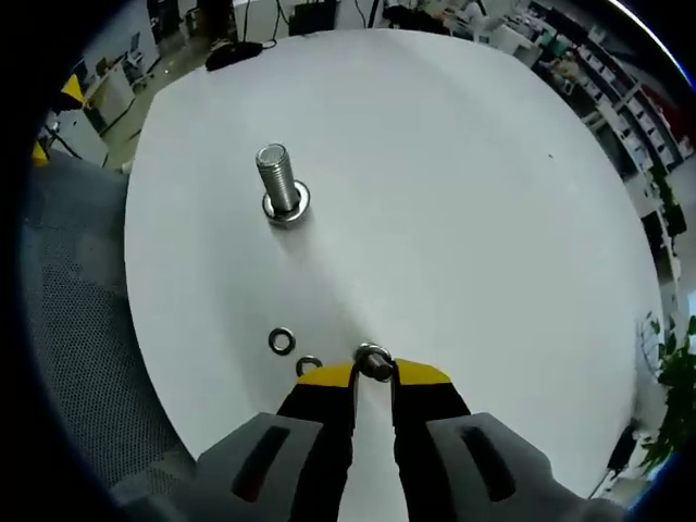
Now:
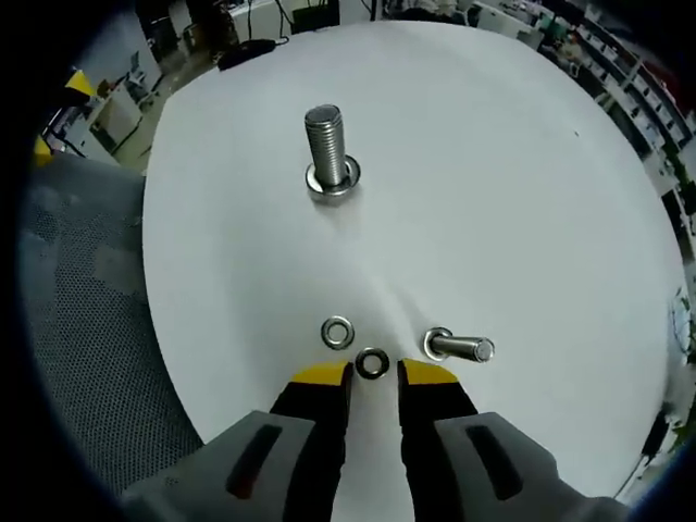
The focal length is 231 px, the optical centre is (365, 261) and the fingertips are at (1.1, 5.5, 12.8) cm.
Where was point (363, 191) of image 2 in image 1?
[315, 217]
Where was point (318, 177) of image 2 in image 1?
[272, 204]
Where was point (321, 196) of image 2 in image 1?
[275, 221]
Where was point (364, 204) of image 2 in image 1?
[315, 229]
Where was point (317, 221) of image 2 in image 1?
[272, 242]
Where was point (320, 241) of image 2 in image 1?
[273, 261]
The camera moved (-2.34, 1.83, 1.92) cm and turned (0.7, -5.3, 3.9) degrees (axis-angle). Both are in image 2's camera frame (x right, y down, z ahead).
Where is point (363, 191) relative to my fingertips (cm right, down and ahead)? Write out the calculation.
Match in image 1: (315, 217)
Lens distortion: small
With the camera's turn undone = (315, 217) rotated by (-0.7, 5.3, -3.9) degrees = (334, 223)
Parallax in y = 223 - 191 = 32 px
Pixels from centre = 223 - 261 = -38 px
Depth = (focal length · move down - pixels from centre · move ahead) / parallax = (231 · 1.83 - (-38) · 1.92) / 32 = (422.73 - (-72.96)) / 32 = 495.69 / 32 = 15.5 cm
Right of the camera = (x - centre x) · depth / focal length = (363 - 365) · 15.5 / 231 = -0.1 cm
Down from the camera = (y - centre y) · depth / focal length = (191 - 261) · 15.5 / 231 = -4.7 cm
From the fingertips = (right, down, depth) - fingertips = (-0.1, -4.7, 15.5) - (1.1, 5.5, 12.8) = (-1.2, -10.2, 2.7) cm
Between the fingers? no
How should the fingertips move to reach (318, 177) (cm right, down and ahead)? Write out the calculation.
Match in image 1: (272, 204)
Lens distortion: small
With the camera's turn undone = (272, 204) rotated by (-0.7, 5.3, -3.9) degrees = (293, 214)
Parallax in y = 214 - 177 = 37 px
Pixels from centre = 214 - 261 = -47 px
Depth = (focal length · move down - pixels from centre · move ahead) / parallax = (231 · 1.83 - (-47) · 1.92) / 37 = (422.73 - (-90.24)) / 37 = 512.97 / 37 = 13.9 cm
Right of the camera ≈ -3.0 cm
Down from the camera ≈ -5.4 cm
From the fingertips = (right, down, depth) - fingertips = (-3.0, -5.4, 13.9) - (1.1, 5.5, 12.8) = (-4.1, -10.9, 1.1) cm
Between the fingers? no
